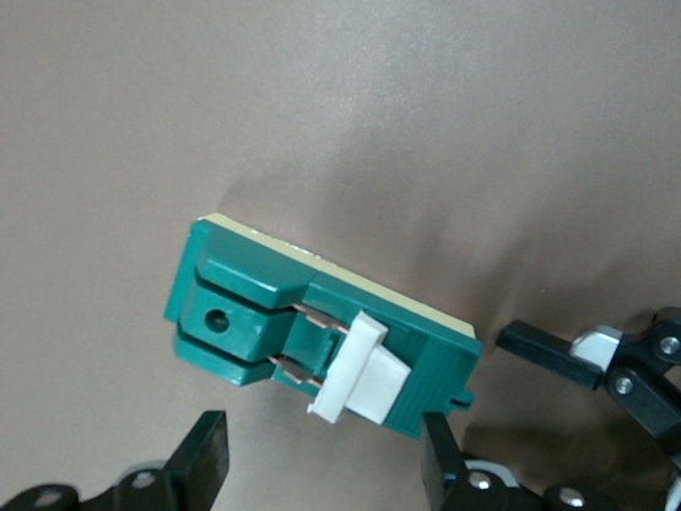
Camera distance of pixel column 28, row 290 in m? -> 0.225m
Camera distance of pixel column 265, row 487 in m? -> 0.225m
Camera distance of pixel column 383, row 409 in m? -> 0.160m
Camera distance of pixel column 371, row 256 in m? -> 0.195m
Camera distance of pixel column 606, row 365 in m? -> 0.154m
